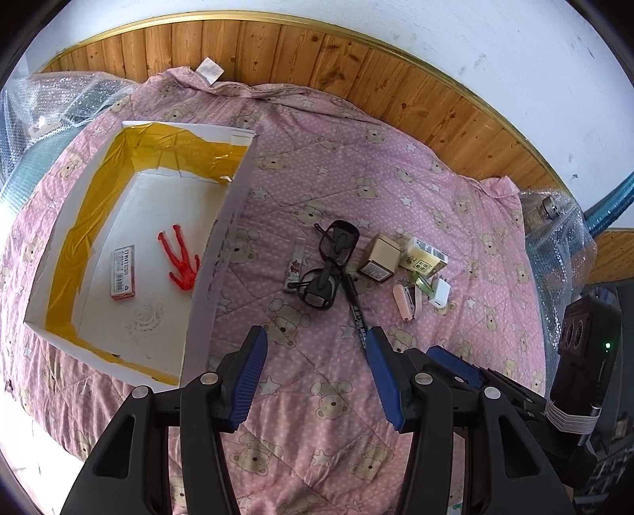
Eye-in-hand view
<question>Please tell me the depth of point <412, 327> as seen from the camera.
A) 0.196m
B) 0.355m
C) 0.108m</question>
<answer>B</answer>
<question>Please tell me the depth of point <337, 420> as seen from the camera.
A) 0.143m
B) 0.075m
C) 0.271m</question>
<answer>C</answer>
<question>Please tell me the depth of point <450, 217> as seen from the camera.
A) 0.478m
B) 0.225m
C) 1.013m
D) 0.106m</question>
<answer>A</answer>
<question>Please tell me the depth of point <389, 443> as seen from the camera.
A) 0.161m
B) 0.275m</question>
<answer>B</answer>
